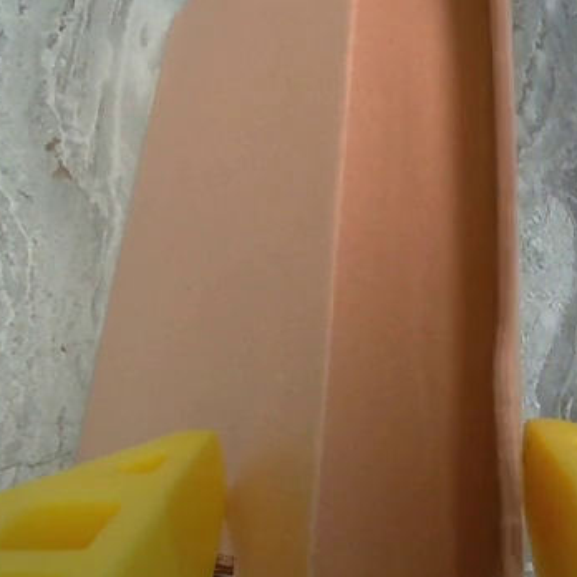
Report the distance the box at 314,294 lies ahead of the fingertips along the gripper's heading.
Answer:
Estimated 1.2 centimetres.
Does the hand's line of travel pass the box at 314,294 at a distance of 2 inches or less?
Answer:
Yes
